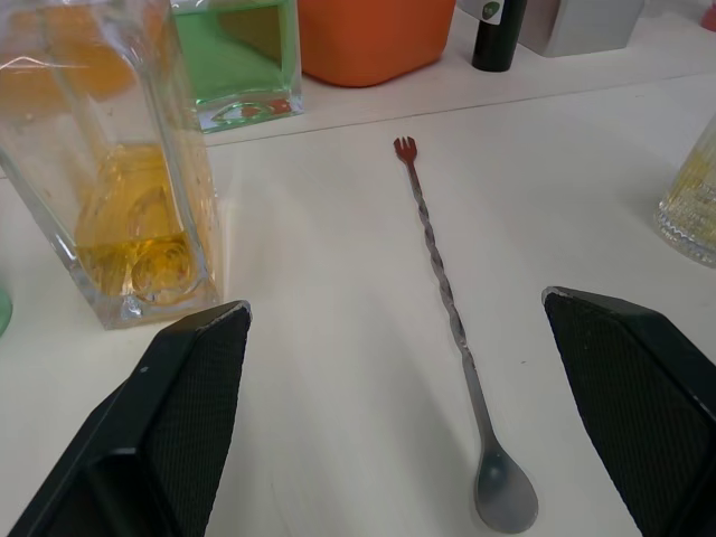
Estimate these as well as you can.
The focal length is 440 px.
Could you estimate how far the spot at (257,46) is from the camera? (Unit: centimeters) Don't use digits.
thirty centimetres
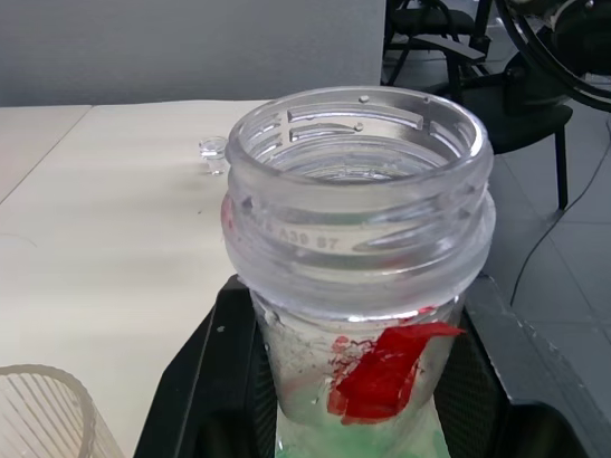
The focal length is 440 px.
Could you estimate how far the spot at (204,178) is from the camera? (Unit: centimeters) Don't use digits.
forty-two centimetres
